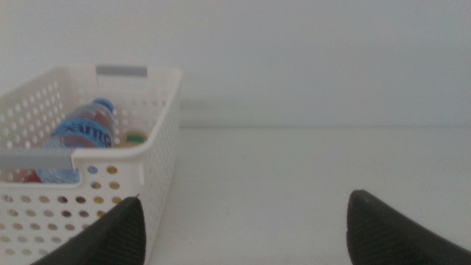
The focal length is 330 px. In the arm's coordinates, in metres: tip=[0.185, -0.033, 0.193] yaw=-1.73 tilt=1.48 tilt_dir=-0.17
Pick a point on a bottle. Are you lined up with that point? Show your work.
Bottle: at (81, 136)
Where the gripper would land if lowered vertically: below the picture
Error right in the picture ~ -0.165 m
Error up in the picture ~ 0.235 m
Picture right, in the arm's axes = (cos(yaw), sin(yaw)) = (cos(-1.73), sin(-1.73)) = (-0.159, -0.987)
Picture up, in the arm's axes = (-sin(yaw), cos(yaw)) = (0.987, -0.159)
Move = error right * picture right + error up * picture up = -0.165 * (-0.159, -0.987) + 0.235 * (0.987, -0.159) = (0.258, 0.125) m
Target = tip + move = (0.185, -0.033) + (0.258, 0.125) = (0.443, 0.092) m
Distance to move = sqrt(0.258**2 + 0.125**2) = 0.287 m
Lined up (within 0.02 m)? 0.287 >= 0.02, so no
